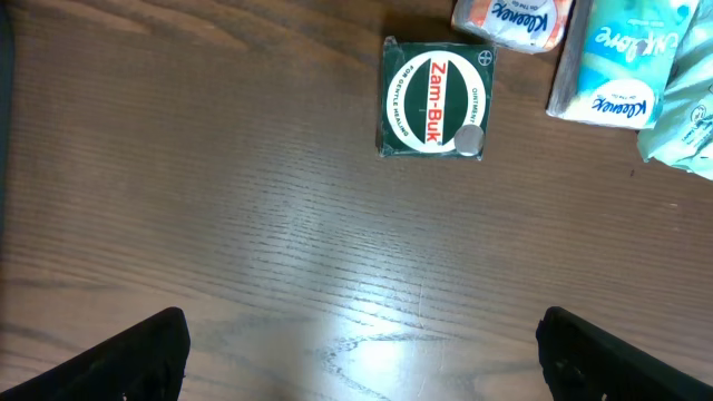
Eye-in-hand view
Is the gripper going to be short of the teal pack at pixel 676,143 even after moving 20 cm in the direction it points?
(A) No
(B) Yes
A
Sideways move to line up with the green packet, please.
(A) right: 4.3 cm
(B) left: 4.3 cm
A
Operator question: how far should I jog the arm left/right and up/down to center on the teal pack at pixel 676,143?
(A) left: 17.7 cm, up: 1.4 cm
(B) right: 17.7 cm, up: 1.4 cm
B
Need depth of the green packet from the camera.
(A) 19.9 cm
(B) 49.5 cm
(C) 12.6 cm
(D) 31.4 cm
A
in gripper frame, up/down to the green packet?
(A) up: 4.0 cm
(B) down: 4.0 cm
A
